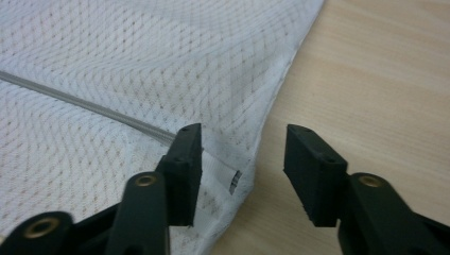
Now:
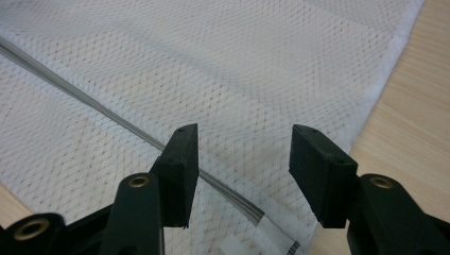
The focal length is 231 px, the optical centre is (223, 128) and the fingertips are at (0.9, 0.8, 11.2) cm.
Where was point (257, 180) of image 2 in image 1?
[189, 112]
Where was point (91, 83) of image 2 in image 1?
out of view
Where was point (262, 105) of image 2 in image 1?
[186, 25]
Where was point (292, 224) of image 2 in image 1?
[231, 152]
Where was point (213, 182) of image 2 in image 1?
[142, 127]
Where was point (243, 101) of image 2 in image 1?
[162, 25]
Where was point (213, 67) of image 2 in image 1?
out of view
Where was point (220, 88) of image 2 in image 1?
[132, 16]
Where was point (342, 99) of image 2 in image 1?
[286, 2]
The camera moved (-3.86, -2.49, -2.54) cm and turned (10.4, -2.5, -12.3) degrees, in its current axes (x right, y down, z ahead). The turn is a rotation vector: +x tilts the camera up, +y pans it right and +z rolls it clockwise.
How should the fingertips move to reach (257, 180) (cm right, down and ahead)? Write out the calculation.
Match in image 1: (189, 112)
Lens distortion: small
With the camera's turn undone = (189, 112) rotated by (-10.4, 2.5, 12.3) degrees = (199, 148)
Disparity in x = 199 - 257 = -58 px
Pixels from centre = 199 - 223 = -24 px
Depth = (focal length × move right - pixels from centre × move ahead) / disparity = (231 × (-3.86) - (-24) × (-2.54)) / (-58) = (-891.66 - 60.96) / (-58) = -952.62 / (-58) = 16.4 cm
Right of the camera = (x - centre x) × depth / focal length = (257 - 223) × 16.4 / 231 = 2.4 cm
Down from the camera = (y - centre y) × depth / focal length = (180 - 128) × 16.4 / 231 = 3.7 cm
From the fingertips = (right, down, depth) - fingertips = (2.4, 3.7, 16.4) - (0.9, 0.8, 11.2) = (1.5, 2.9, 5.2) cm
Would closing now pinch that exact spot? no
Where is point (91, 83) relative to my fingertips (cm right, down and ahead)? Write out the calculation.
Match in image 1: out of view, so can't triangulate
Depth by eye ≈ 21.0 cm
Right of the camera = (x - centre x) × depth / focal length = (91 - 223) × 21.0 / 231 = -12.0 cm
Down from the camera = (y - centre y) × depth / focal length = (83 - 128) × 21.0 / 231 = -4.1 cm
From the fingertips = (right, down, depth) - fingertips = (-12.0, -4.1, 21.0) - (0.9, 0.8, 11.2) = (-12.9, -4.9, 9.8) cm
Would closing now pinch that exact spot? no
